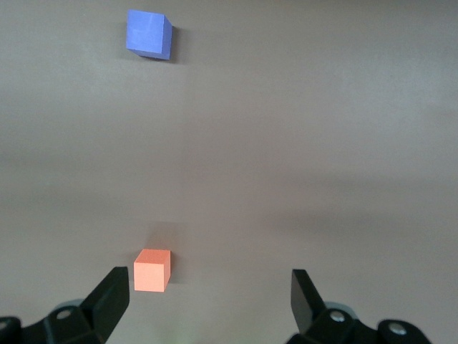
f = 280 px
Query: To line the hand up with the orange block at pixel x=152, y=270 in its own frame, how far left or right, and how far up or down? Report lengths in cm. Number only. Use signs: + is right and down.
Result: (-14.1, 17.7)
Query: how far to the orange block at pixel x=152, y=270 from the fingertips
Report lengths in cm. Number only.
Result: 43.1
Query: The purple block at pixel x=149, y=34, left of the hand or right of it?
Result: left
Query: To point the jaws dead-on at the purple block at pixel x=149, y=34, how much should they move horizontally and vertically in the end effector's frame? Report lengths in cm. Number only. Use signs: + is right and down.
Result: (-11.9, -25.3)
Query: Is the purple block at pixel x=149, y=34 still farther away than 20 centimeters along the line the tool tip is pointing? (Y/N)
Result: Y
